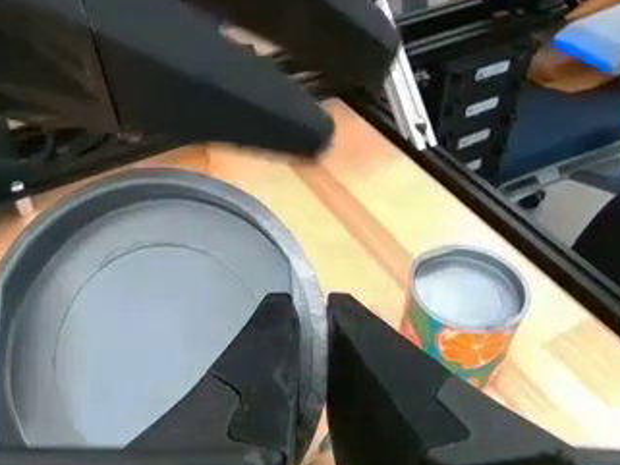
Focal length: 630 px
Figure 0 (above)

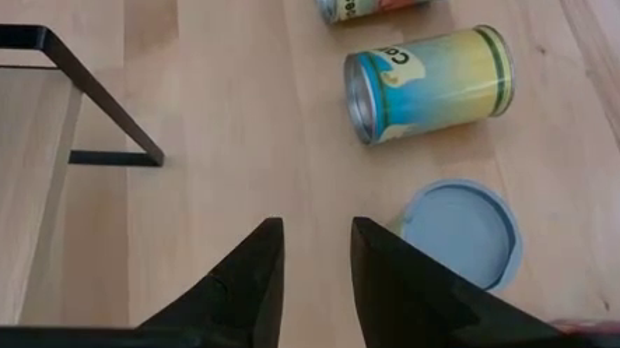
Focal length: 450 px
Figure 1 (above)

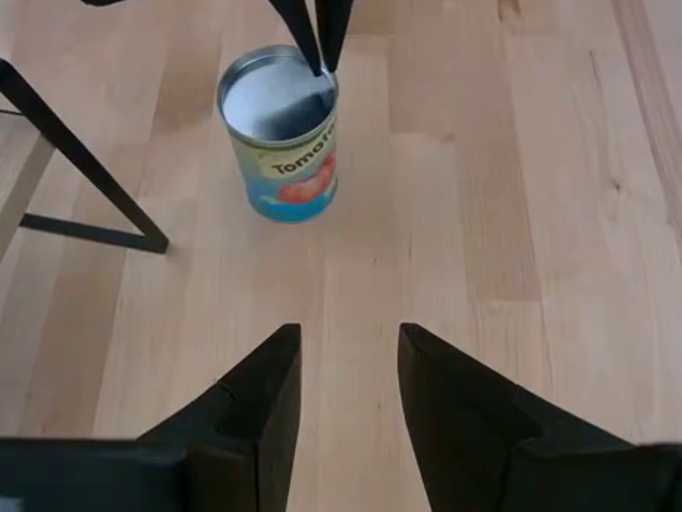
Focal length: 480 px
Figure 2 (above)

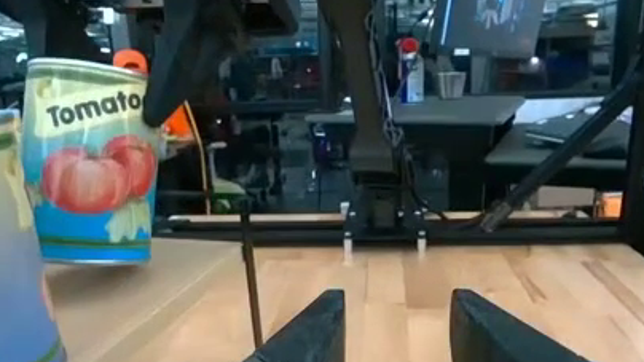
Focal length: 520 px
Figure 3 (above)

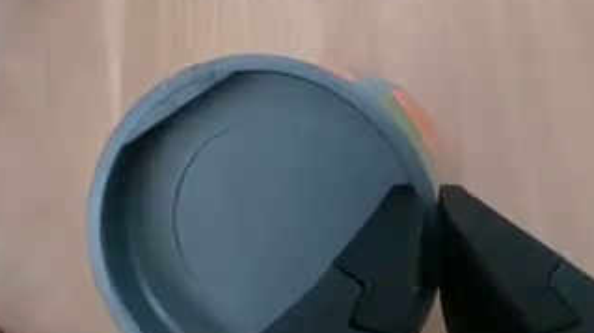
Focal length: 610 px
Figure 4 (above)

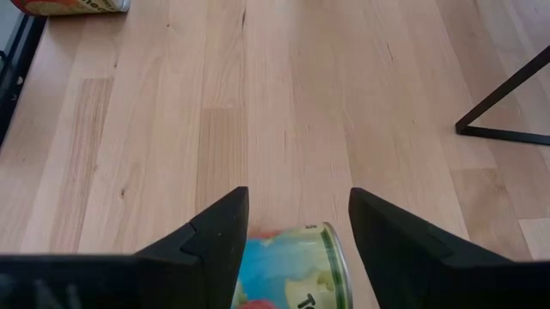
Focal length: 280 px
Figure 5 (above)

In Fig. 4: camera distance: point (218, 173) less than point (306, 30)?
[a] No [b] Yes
[b] Yes
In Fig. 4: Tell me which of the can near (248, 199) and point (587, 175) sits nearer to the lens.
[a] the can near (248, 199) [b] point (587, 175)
[a] the can near (248, 199)
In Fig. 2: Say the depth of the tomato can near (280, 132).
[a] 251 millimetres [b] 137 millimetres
[a] 251 millimetres
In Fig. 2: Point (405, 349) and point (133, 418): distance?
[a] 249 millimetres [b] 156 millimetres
[a] 249 millimetres
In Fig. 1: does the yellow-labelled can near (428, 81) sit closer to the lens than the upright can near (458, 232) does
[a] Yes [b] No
[b] No
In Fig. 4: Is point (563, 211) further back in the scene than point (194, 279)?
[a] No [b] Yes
[b] Yes
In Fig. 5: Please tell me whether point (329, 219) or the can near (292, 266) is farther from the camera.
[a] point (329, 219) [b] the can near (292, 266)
[a] point (329, 219)
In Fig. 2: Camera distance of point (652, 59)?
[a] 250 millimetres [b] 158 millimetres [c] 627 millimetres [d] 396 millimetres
[d] 396 millimetres
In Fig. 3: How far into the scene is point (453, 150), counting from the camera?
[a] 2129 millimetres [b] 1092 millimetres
[b] 1092 millimetres
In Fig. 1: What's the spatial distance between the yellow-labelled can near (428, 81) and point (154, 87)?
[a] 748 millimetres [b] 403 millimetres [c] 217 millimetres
[c] 217 millimetres
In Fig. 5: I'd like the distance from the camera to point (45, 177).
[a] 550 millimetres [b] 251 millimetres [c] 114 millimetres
[b] 251 millimetres
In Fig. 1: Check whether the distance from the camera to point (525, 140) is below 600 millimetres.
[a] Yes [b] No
[a] Yes
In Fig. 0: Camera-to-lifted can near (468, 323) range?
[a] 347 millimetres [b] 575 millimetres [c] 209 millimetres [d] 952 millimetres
[a] 347 millimetres
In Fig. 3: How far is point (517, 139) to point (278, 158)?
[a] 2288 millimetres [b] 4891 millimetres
[a] 2288 millimetres
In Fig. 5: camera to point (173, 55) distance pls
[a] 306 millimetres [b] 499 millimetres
[a] 306 millimetres
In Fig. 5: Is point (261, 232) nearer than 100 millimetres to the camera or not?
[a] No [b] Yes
[a] No
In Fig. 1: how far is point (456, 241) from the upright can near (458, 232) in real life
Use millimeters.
5 millimetres
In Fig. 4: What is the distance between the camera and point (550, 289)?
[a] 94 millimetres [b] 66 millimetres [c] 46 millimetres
[b] 66 millimetres
